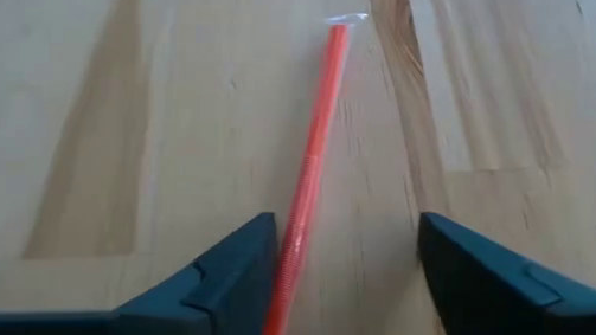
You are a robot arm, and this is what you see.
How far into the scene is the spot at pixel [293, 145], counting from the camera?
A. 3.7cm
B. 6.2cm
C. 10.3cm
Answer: C. 10.3cm
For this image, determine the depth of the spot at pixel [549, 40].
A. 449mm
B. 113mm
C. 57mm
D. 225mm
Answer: B. 113mm
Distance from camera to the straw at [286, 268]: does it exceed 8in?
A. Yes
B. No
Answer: B. No
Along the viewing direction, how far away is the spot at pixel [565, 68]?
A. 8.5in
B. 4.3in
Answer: B. 4.3in
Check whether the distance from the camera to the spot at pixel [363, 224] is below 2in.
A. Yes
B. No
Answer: B. No
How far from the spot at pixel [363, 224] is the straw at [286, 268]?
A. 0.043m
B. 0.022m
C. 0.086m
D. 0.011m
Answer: B. 0.022m
